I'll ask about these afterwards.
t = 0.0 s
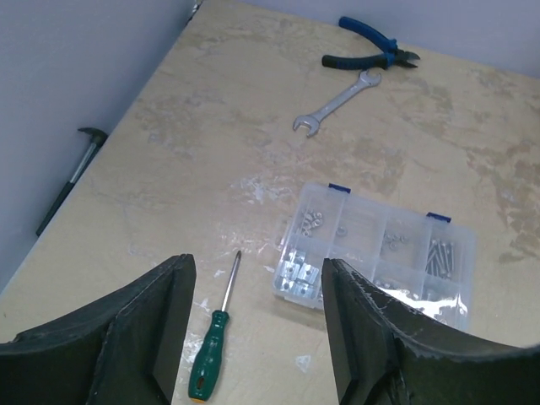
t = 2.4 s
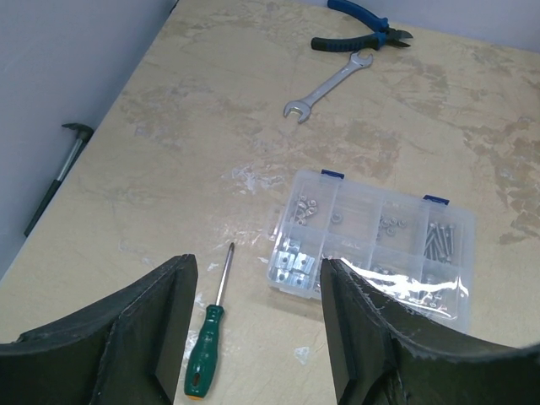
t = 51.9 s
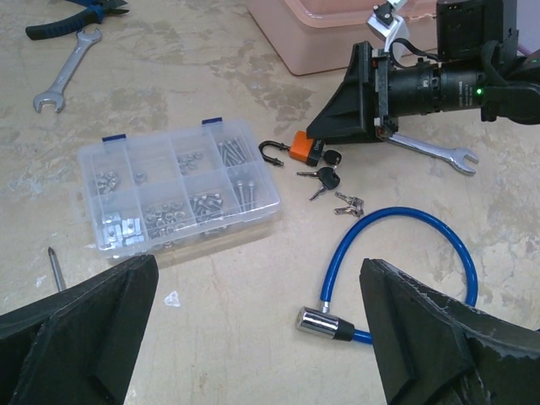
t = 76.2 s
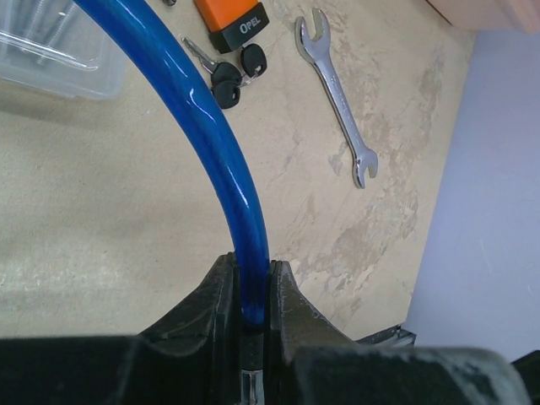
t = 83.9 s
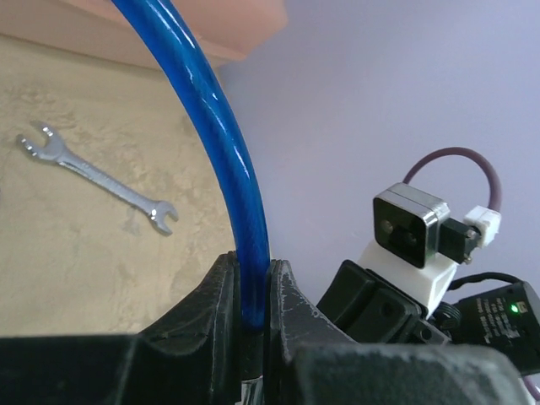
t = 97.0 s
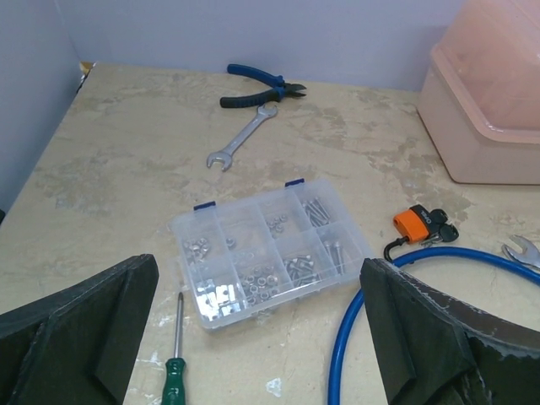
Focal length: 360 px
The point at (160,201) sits 18.9 in from the camera.
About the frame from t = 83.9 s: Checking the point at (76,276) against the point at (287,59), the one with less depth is the point at (76,276).
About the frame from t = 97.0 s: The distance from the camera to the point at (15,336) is 2.8 in.
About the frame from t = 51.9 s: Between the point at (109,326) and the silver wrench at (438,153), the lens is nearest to the point at (109,326).
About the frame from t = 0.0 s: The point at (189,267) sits 5.5 in from the camera.
